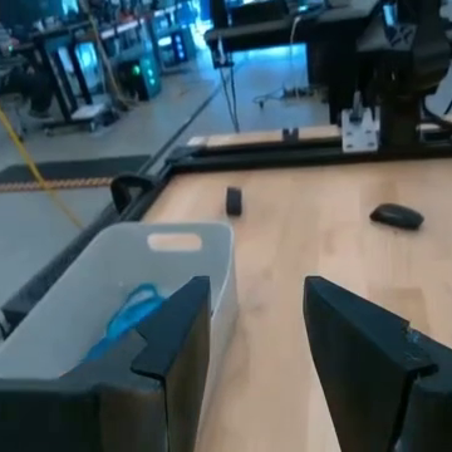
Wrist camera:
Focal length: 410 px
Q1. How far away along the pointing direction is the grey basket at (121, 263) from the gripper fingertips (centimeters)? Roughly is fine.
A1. Still 28 cm.

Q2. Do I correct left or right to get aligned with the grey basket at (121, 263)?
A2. Left for the grey basket at (121, 263).

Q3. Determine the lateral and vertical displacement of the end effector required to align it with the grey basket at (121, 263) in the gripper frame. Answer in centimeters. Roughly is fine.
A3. It's 12 cm to the left and 12 cm down.

